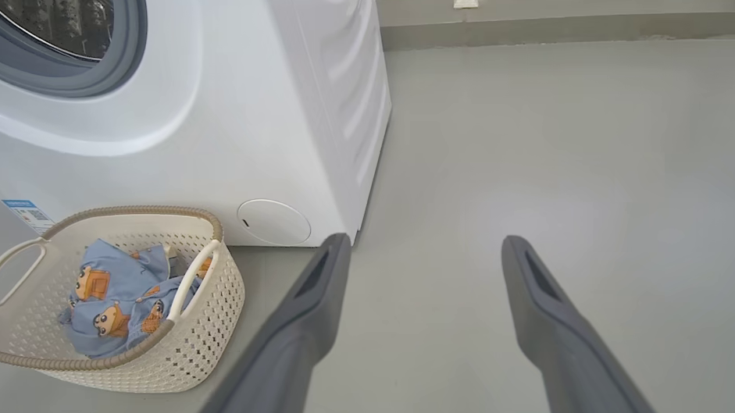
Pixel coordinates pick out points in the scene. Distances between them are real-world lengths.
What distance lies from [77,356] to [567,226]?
0.71 meters

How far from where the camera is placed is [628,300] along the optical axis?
1.504 ft

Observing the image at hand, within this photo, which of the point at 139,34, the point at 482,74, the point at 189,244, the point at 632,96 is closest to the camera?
the point at 139,34

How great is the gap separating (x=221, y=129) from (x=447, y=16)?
2.715 feet

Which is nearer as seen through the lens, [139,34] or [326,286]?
[326,286]

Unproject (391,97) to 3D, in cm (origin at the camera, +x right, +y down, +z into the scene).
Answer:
(5.8, -26.2, 90.6)

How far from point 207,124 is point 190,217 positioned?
159 mm

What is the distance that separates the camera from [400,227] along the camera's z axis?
620 millimetres

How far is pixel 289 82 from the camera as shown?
392 mm

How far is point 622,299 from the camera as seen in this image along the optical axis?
46.1 centimetres

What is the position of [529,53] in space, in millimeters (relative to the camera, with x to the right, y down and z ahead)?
(424, -402, 943)

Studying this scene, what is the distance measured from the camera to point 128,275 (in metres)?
0.53

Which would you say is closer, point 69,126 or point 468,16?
point 69,126

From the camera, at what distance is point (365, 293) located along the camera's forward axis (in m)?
0.55

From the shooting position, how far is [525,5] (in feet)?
3.32

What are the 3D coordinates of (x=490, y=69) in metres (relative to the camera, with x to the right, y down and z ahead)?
(0.307, -0.344, 0.919)

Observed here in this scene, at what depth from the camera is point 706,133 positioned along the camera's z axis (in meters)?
0.63

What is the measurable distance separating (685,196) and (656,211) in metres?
0.06

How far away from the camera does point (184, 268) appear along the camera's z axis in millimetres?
608

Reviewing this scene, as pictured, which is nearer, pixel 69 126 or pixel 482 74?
pixel 69 126

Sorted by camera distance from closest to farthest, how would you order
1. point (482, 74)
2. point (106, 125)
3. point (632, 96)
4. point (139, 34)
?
point (139, 34) → point (106, 125) → point (632, 96) → point (482, 74)

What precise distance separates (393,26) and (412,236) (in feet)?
2.32

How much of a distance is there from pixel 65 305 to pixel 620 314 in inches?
29.08
